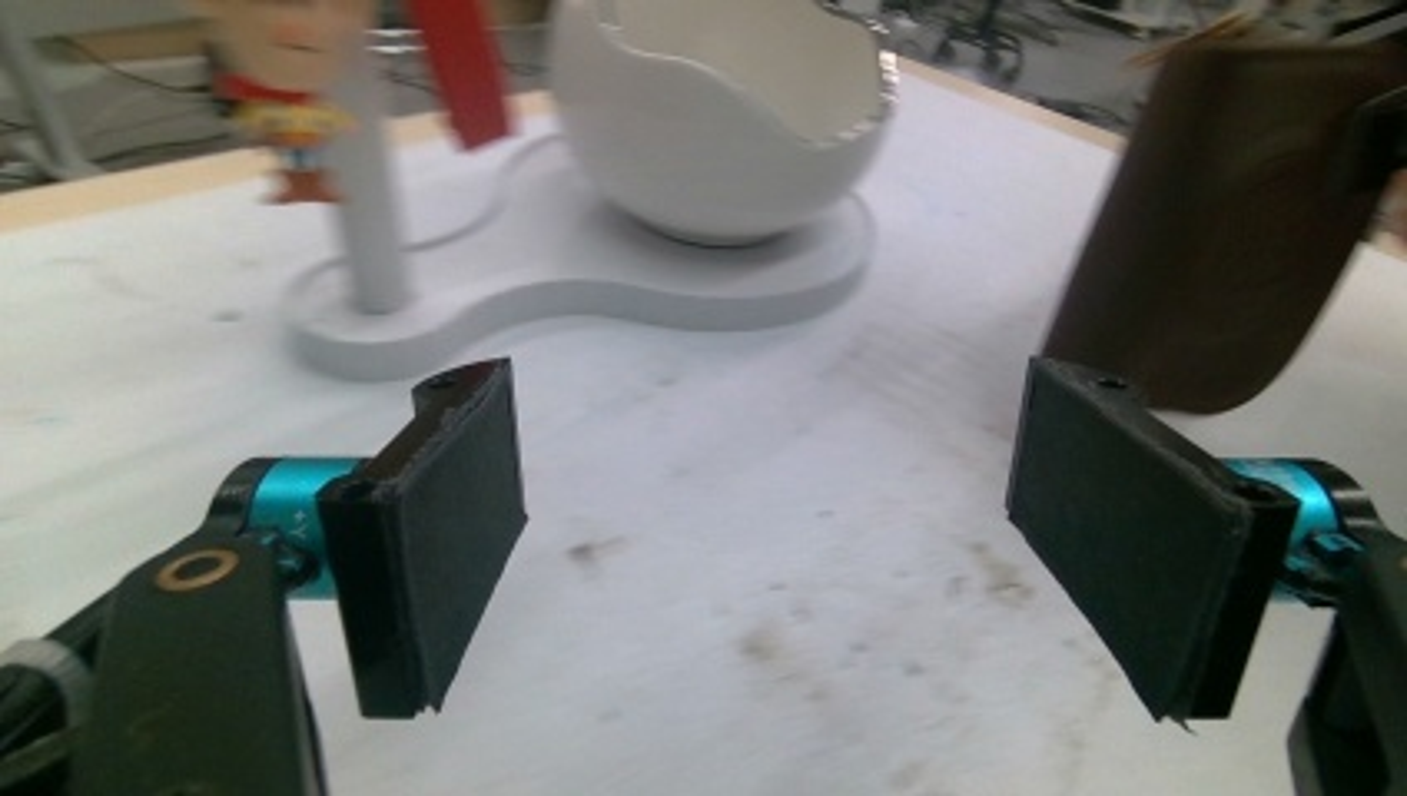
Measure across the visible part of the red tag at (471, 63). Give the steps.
Actual size ≈ 1.6 cm
Edges: (437, 76), (497, 55)
Size in pixels = √((497 − 437)² + (76 − 55)²) = 64 px
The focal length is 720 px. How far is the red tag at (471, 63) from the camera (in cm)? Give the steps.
Distance = focal length × actual size ÷ size in pixels = 720 × 1.6 ÷ 64 = 18.0 cm
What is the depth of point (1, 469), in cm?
18.6
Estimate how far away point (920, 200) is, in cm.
38.8
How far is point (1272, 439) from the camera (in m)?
0.27
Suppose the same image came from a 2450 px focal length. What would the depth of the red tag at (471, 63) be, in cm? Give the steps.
Distance = focal length × actual size ÷ size in pixels = 2450 × 1.6 ÷ 64 = 61.2 cm
